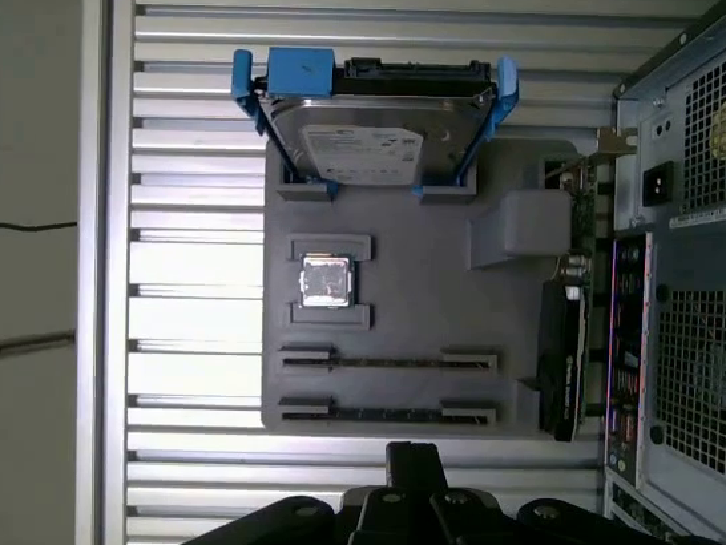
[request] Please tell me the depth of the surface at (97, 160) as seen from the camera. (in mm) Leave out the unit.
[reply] 375
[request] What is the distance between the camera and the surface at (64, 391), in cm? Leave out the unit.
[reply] 116.4
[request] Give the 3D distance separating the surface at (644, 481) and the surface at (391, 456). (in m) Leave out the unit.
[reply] 0.233
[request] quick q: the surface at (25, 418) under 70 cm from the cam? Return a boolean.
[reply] False
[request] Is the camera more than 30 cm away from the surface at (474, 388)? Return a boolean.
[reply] True
